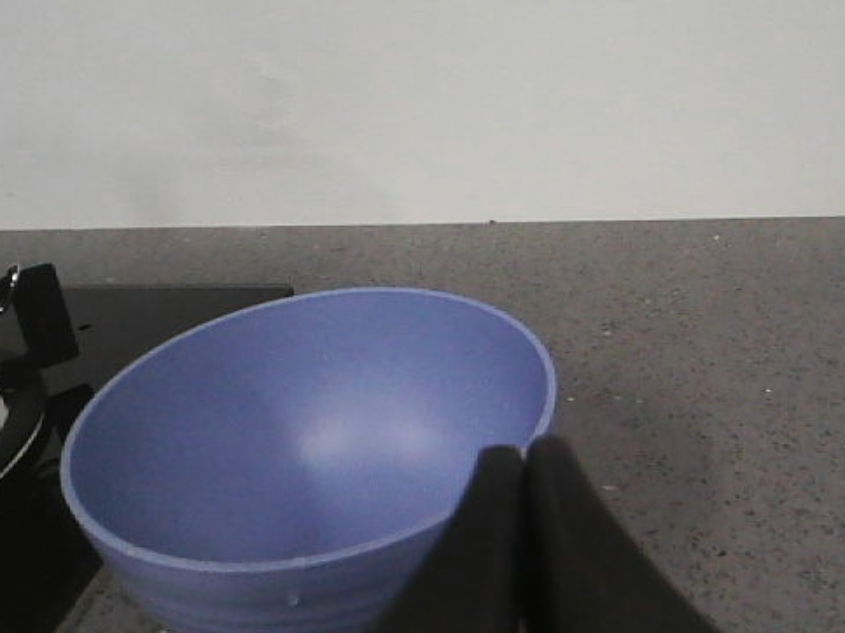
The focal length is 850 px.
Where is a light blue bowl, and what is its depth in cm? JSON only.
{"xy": [303, 466], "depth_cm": 32.9}
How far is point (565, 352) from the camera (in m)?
0.425
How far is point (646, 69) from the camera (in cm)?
53.7
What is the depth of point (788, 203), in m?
0.570
